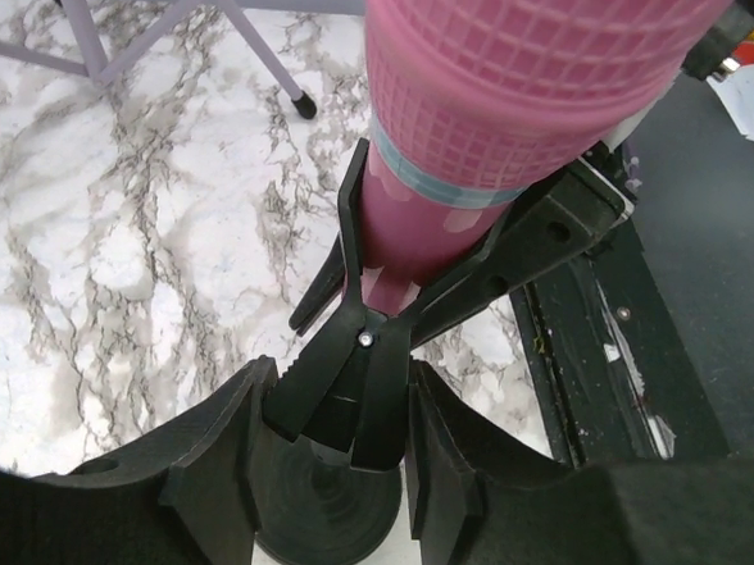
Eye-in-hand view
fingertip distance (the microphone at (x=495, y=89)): 0.09 metres
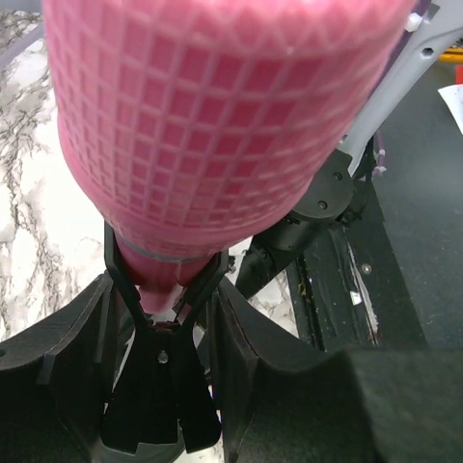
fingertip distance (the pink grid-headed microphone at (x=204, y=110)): 0.11 metres
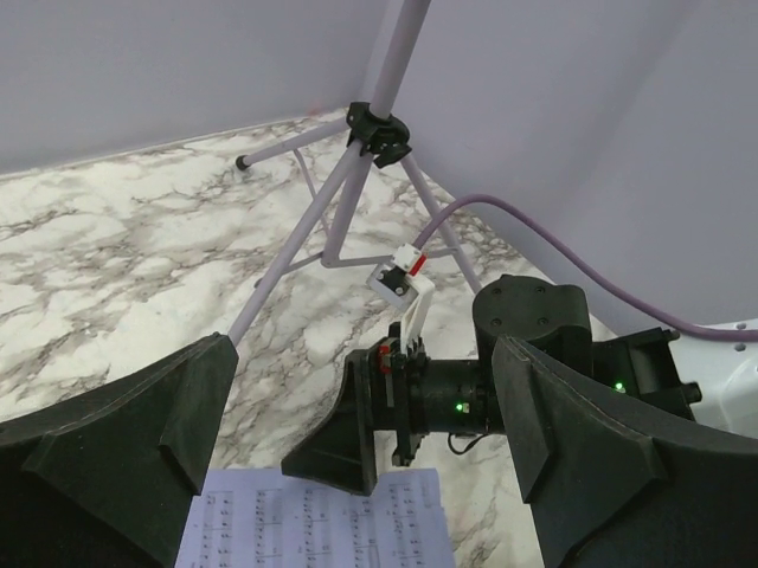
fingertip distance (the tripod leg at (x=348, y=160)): 0.29 metres
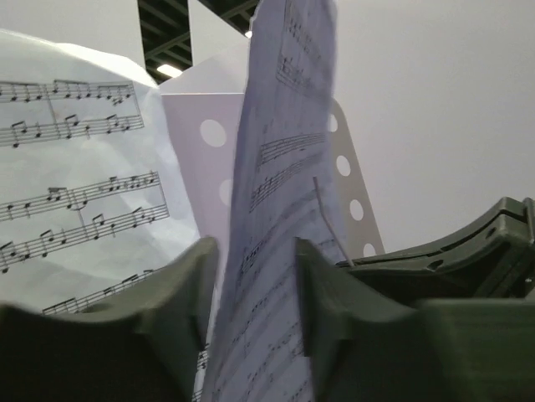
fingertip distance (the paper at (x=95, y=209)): 0.08 metres
